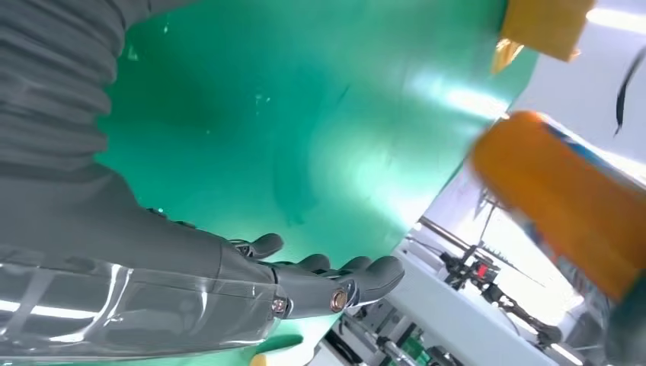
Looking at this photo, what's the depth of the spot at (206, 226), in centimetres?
34

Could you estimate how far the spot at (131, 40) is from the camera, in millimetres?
210

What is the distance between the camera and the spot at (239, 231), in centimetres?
39

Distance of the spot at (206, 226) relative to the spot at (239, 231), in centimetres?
5

